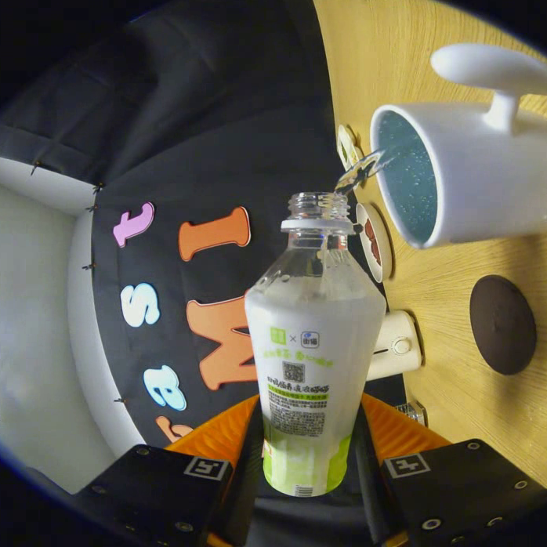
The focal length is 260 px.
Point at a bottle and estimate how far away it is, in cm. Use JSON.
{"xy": [313, 299], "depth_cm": 8.8}
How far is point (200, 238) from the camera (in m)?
0.86
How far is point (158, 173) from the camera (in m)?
0.98
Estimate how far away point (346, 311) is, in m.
0.09
